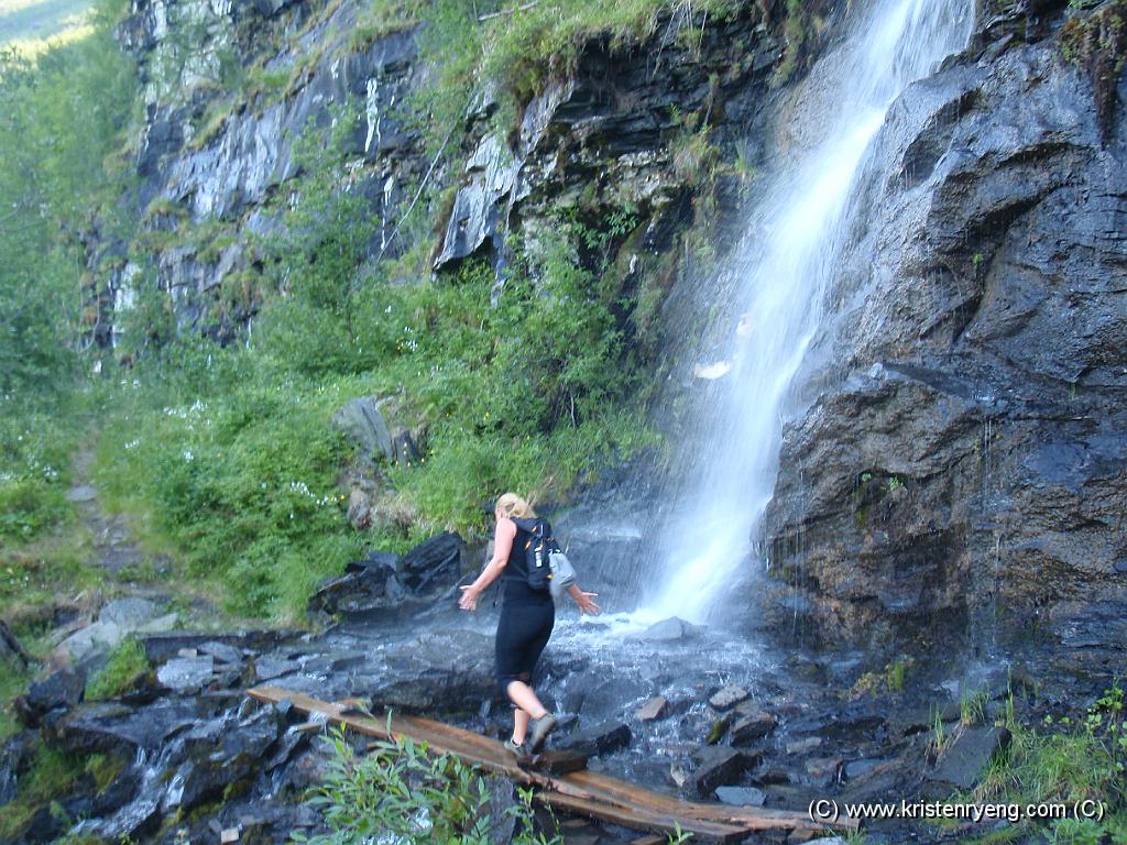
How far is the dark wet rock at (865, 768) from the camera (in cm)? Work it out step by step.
Edge pixels: (843, 772), (883, 760)
Real size ≈ 26.3 cm
Size in the image = sqrt((883 - 843)^2 + (772 - 760)^2) = 42 px
Focal length ≈ 910 px
Depth = focal length * real size / size in the image = 910 * 26.3 / 42 = 569.8 cm
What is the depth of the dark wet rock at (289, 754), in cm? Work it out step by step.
Edge pixels: (265, 770), (308, 734)
Real size ≈ 40.2 cm
Size in the image = sqrt((308 - 265)^2 + (770 - 734)^2) = 56 px
Depth = focal length * real size / size in the image = 910 * 40.2 / 56 = 653.2 cm
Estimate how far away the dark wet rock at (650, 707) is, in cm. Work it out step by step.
Edge pixels: (639, 721), (666, 698)
Real size ≈ 26.7 cm
Size in the image = sqrt((666 - 639)^2 + (721 - 698)^2) = 35 px
Depth = focal length * real size / size in the image = 910 * 26.7 / 35 = 694.2 cm
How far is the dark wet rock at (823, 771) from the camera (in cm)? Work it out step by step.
Edge pixels: (804, 767), (842, 767)
Real size ≈ 24.2 cm
Size in the image = 842 - 804 = 38 px
Depth = focal length * real size / size in the image = 910 * 24.2 / 38 = 579.5 cm
